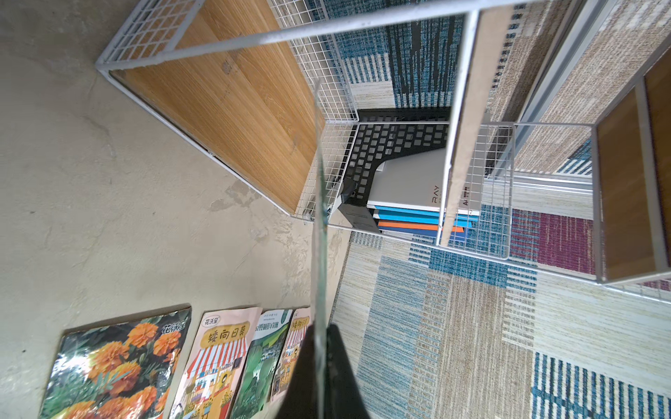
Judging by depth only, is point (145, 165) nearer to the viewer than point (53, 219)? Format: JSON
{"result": false}
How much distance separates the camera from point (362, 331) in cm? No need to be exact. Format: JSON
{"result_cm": 72}
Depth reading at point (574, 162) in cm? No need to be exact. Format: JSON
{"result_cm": 56}
